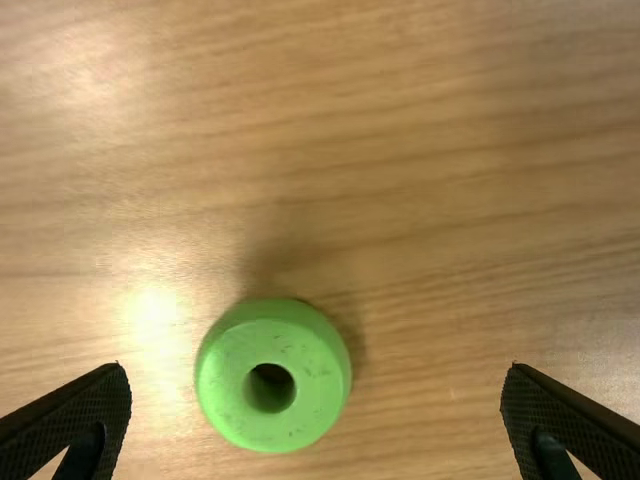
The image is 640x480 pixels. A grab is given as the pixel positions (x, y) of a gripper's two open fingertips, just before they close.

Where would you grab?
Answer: [[172, 338], [375, 389]]

